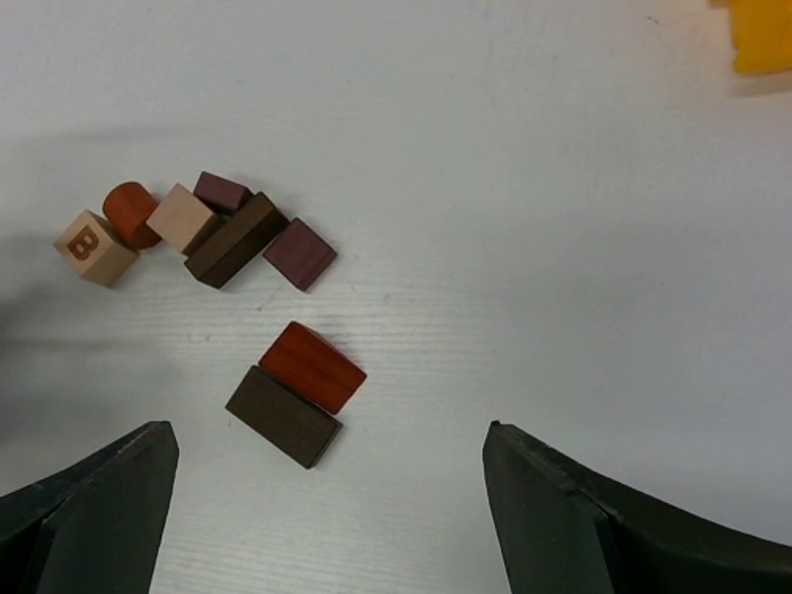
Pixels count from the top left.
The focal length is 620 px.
After exchanging the two side halves of this picture, would the left half contain the part of the yellow bin seen at (780, 13)?
yes
If the gripper is at the image centre, which way, left or right, must it move in the image to reach the yellow bin seen at (780, 13)?
right
